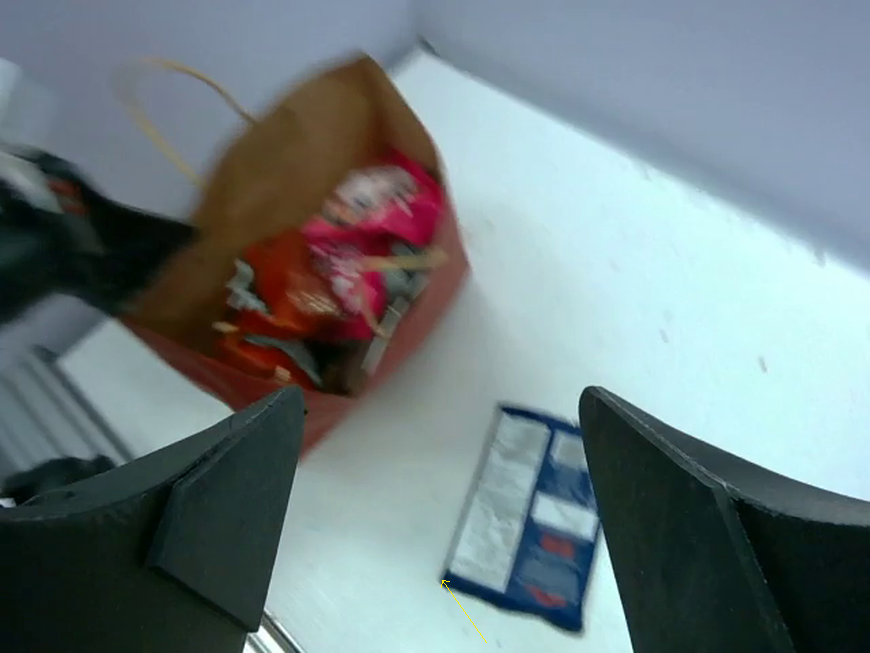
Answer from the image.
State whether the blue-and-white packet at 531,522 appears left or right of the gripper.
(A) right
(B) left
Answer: (A) right
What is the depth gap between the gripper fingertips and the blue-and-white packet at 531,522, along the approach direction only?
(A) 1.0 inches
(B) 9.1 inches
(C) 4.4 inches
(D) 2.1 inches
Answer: (C) 4.4 inches
